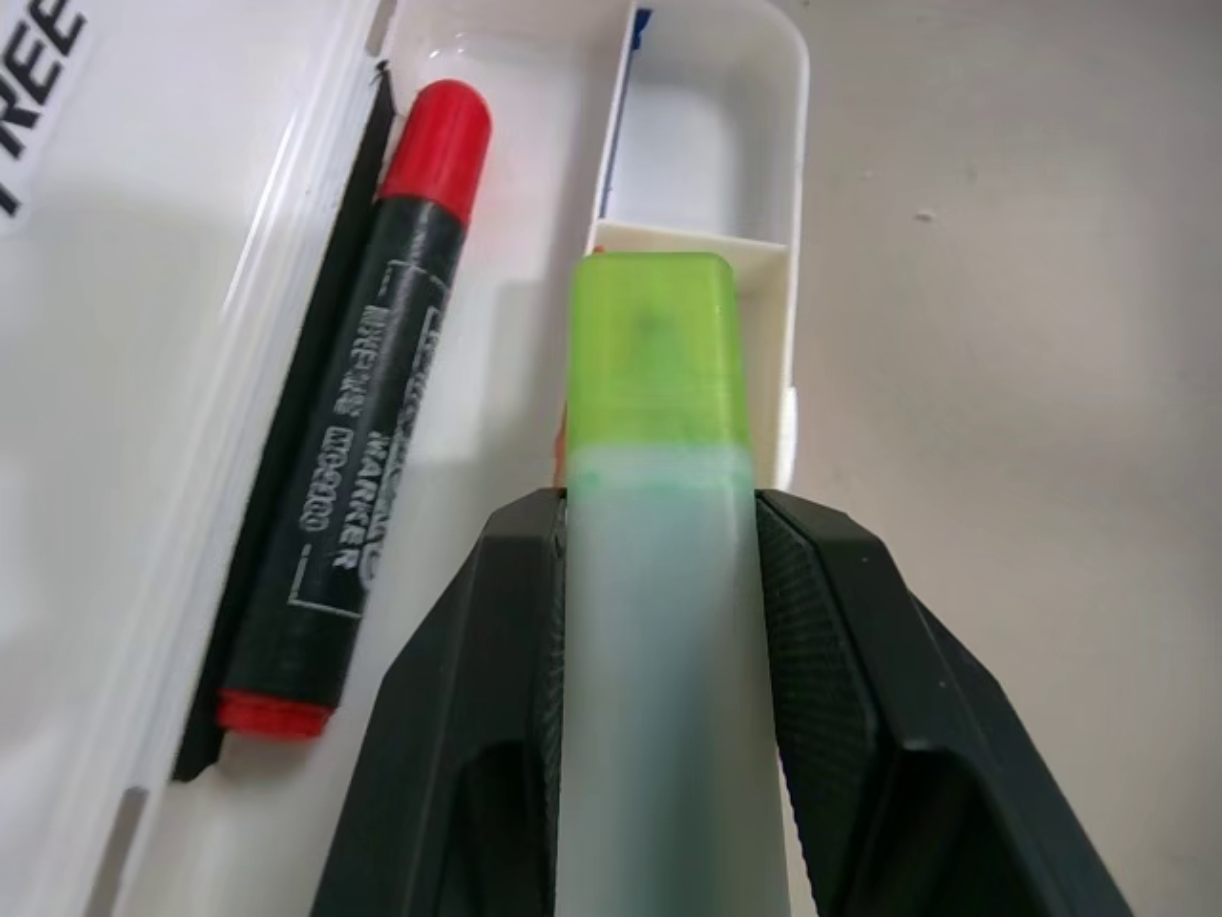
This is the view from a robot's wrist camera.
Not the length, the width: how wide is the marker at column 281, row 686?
About 15 millimetres.
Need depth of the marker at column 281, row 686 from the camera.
About 103 millimetres.
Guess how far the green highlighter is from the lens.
About 80 millimetres.
